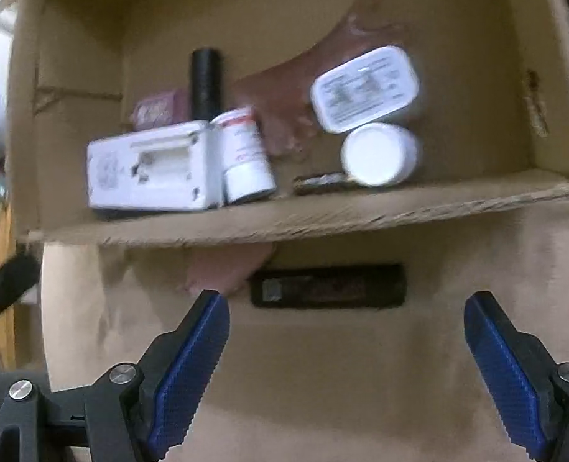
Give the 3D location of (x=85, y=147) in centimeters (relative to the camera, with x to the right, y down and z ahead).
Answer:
(-14.8, -5.6, 24.9)

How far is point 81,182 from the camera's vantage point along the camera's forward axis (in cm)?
24.6

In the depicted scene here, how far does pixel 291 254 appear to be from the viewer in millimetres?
195

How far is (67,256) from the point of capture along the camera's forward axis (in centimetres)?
31.6

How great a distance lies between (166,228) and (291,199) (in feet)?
0.222

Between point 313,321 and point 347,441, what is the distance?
6.3 centimetres

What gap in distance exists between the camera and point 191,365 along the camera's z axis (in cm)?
9.1

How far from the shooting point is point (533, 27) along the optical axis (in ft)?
0.271

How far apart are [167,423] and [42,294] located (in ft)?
1.157

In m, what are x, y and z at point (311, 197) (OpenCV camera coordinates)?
(0.013, -0.016, 0.183)

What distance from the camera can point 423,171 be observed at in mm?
164

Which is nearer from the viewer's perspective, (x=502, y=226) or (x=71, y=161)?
(x=502, y=226)

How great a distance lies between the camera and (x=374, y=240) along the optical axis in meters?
0.173

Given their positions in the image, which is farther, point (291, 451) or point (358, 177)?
point (291, 451)

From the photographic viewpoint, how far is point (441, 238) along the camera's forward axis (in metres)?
0.157

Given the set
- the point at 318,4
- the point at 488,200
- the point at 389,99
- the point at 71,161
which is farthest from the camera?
the point at 71,161

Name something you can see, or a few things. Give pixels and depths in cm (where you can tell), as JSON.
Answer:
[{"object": "white pill bottle", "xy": [245, 154], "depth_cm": 19.6}, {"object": "cardboard box", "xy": [291, 214]}, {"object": "white flat case", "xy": [367, 87], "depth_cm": 14.1}, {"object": "white jar", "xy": [379, 154], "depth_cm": 13.9}, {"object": "black cylinder", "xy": [206, 81], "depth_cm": 21.5}]

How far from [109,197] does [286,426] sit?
6.84 inches
